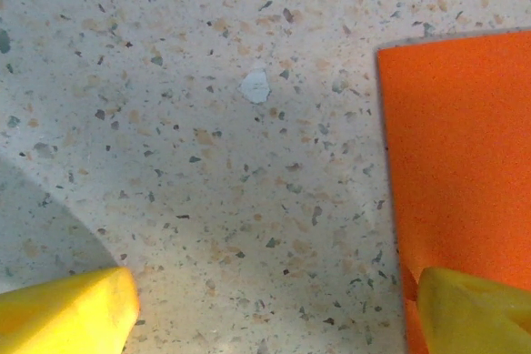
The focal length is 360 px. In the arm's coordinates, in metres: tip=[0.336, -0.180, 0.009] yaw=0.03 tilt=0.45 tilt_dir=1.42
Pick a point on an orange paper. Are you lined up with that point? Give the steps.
Orange paper: at (471, 104)
Going straight down, the gripper lands at: (272, 284)
Offset right in the picture ≈ 0.052 m
Offset up in the picture ≈ 0.048 m
Picture right, in the arm's axes = (cos(yaw), sin(yaw)) = (cos(0.03), sin(0.03)) = (1.000, 0.030)
Picture up, in the arm's axes = (-sin(yaw), cos(yaw)) = (-0.030, 1.000)
Move = offset right × picture right + offset up × picture up = 0.052 × (1.000, 0.030) + 0.048 × (-0.030, 1.000) = (0.051, 0.050) m
Target = tip + move = (0.336, -0.180) + (0.051, 0.050) = (0.387, -0.130) m
Distance to move = √(0.051² + 0.050²) = 0.071 m
Lined up (within 0.02 m)? 0.071 ≥ 0.02, so no
